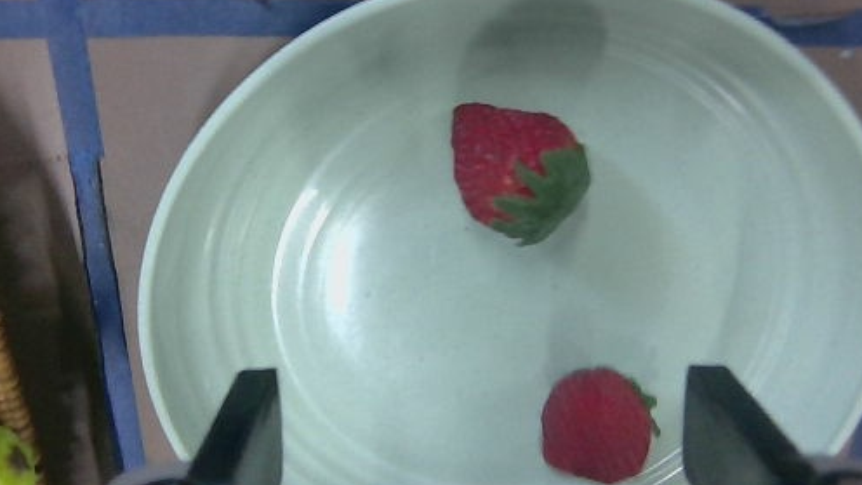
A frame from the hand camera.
(1) Distance between end-effector fingertips and the pale mint plate at pixel x=315, y=245?
Solution: 77 millimetres
